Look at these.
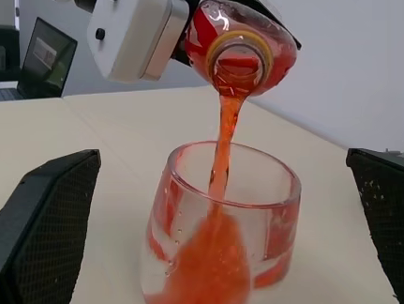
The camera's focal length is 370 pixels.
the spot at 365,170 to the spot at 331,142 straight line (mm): 635
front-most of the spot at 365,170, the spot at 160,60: spot at 365,170
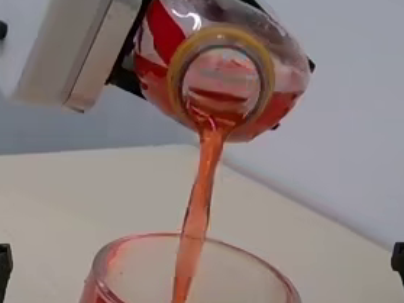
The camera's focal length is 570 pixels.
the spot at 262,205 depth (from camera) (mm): 687
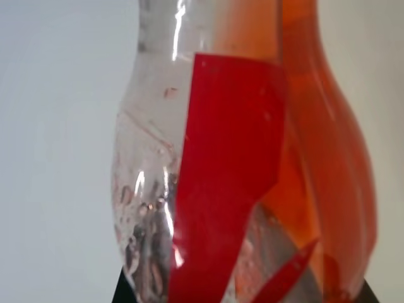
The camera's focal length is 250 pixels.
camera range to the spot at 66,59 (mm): 344
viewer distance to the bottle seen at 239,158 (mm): 201
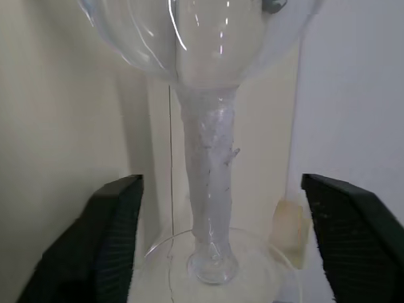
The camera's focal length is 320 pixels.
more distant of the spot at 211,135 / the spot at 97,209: spot at 211,135
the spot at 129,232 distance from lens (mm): 74
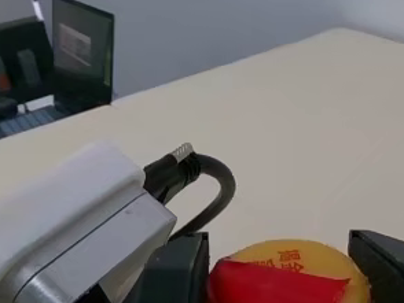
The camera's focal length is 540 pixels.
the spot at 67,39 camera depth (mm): 886
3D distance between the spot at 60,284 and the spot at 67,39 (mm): 827
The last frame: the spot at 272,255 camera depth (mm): 91
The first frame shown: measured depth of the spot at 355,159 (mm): 99
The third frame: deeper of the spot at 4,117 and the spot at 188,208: spot at 4,117
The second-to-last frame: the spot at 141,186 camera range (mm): 87
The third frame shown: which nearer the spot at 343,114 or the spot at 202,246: spot at 202,246
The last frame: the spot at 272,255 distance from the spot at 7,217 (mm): 54
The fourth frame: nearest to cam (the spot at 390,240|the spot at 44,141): spot at 390,240
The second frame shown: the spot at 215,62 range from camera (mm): 163
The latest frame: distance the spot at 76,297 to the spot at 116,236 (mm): 16
